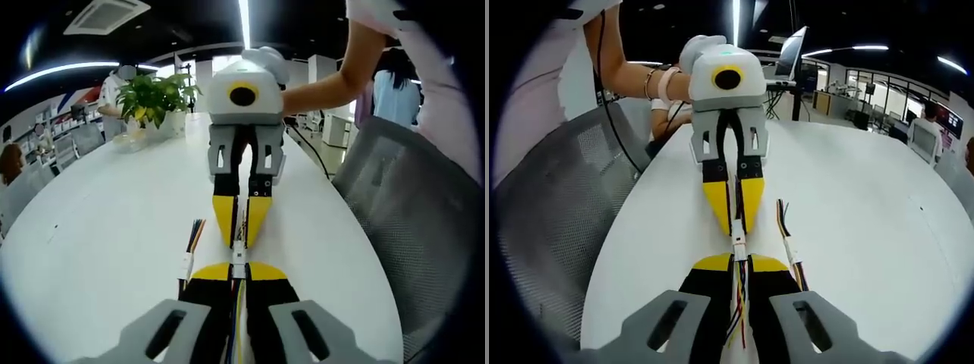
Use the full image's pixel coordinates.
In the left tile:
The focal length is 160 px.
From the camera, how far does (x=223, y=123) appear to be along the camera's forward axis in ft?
0.54

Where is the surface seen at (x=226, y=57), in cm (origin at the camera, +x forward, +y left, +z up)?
(397.6, 48.9, 432.5)

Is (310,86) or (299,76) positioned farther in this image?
(299,76)

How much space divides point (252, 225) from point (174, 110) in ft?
2.06

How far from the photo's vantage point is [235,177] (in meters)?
0.16

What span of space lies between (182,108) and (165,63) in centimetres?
555.2

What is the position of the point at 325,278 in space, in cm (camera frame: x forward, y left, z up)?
(13.1, -8.8, -9.4)

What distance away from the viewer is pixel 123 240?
171mm

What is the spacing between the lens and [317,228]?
19.4cm

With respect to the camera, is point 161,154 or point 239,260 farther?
point 161,154

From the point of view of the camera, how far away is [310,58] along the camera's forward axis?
3.49 m

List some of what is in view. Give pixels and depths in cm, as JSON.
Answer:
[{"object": "white table", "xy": [113, 228], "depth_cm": 18.8}]

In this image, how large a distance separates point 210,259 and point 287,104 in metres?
0.27

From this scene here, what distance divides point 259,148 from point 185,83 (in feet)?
1.97

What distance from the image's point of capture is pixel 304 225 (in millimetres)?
202

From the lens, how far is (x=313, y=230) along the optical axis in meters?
0.19

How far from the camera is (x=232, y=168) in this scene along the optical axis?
156 millimetres

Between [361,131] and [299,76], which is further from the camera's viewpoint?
[299,76]
